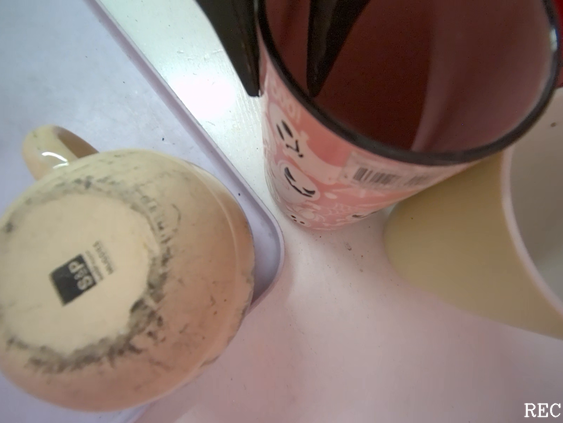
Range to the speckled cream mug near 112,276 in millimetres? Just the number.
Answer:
72
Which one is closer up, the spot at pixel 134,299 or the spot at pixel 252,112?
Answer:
spot at pixel 134,299
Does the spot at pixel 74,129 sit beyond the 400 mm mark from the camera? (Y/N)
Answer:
N
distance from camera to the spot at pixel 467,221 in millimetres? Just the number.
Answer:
85
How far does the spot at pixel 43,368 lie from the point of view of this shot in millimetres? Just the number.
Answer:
67
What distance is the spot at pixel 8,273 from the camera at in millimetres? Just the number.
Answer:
71
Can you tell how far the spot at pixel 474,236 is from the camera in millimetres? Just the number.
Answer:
82
